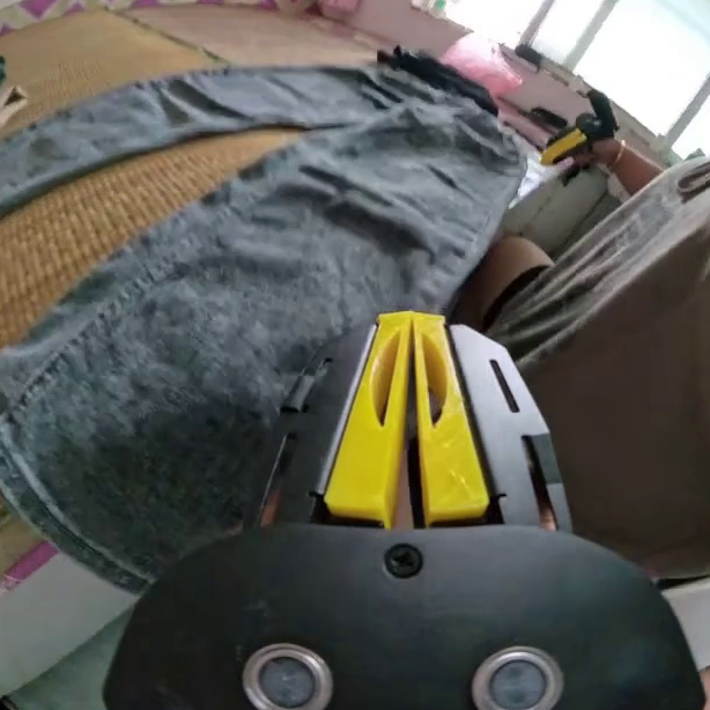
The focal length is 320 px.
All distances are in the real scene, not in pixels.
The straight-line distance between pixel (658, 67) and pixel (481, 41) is 1.55 m.
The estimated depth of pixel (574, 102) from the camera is 1.50 m.
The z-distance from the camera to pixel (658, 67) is 1.04 m.
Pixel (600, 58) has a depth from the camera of 1.27 m.
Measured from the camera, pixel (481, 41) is 1.22 m away.
